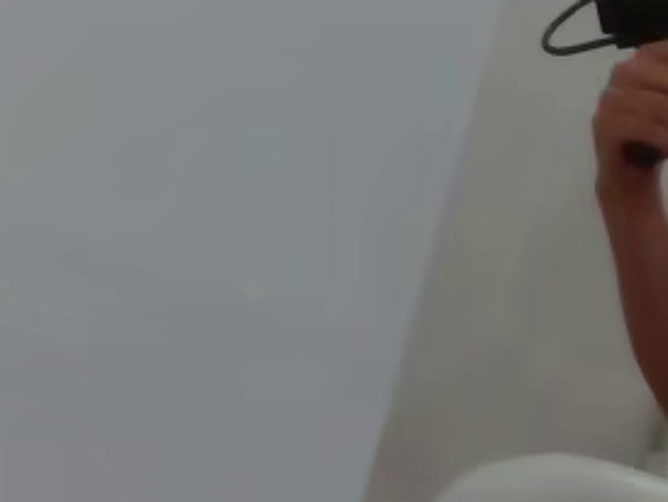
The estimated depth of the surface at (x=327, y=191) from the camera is 74.7 centimeters.
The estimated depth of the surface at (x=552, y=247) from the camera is 142.7 centimeters.
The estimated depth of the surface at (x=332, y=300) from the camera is 74.2 centimeters.
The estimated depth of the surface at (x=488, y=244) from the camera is 142.4 centimeters.
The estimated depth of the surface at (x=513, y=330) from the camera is 141.8 centimeters.
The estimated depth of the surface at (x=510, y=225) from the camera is 142.6 centimeters.
